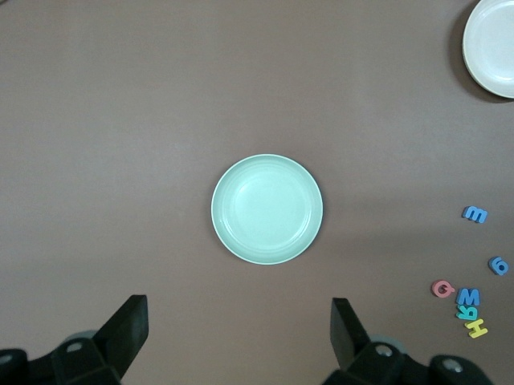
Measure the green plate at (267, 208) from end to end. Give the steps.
Physical size ≈ 19.9 cm
Edge pixels: (211, 209), (322, 209)
Size in pixels = 322 − 211 = 111 px
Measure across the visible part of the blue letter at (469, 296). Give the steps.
Physical size ≈ 3.9 cm
Edge pixels: (458, 296), (479, 297)
Size in pixels = √((479 − 458)² + (297 − 296)²) = 21 px
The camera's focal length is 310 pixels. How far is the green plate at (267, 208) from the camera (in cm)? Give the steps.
Distance = focal length × physical size / size in pixels = 310 × 19.9 / 111 = 55.6 cm
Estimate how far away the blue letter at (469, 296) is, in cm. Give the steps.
Distance = focal length × physical size / size in pixels = 310 × 3.9 / 21 = 57.6 cm
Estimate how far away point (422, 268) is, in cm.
58.8
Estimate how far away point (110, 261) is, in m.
0.593
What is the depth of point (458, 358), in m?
0.098
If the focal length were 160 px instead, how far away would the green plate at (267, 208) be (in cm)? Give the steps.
Distance = focal length × physical size / size in pixels = 160 × 19.9 / 111 = 28.7 cm
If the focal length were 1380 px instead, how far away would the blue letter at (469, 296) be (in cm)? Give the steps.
Distance = focal length × physical size / size in pixels = 1380 × 3.9 / 21 = 256.3 cm
